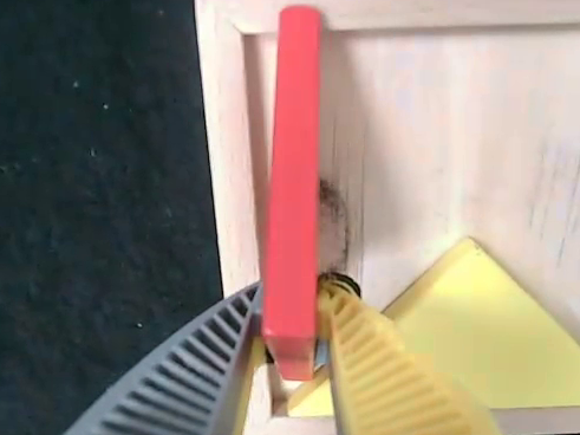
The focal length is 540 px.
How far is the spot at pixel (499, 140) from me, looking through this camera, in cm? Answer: ~12.2 cm
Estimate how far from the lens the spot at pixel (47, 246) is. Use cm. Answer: ~13.7 cm
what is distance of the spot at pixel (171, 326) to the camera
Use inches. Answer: ~5.7 in
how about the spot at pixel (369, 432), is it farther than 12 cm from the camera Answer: No
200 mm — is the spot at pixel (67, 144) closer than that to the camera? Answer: Yes
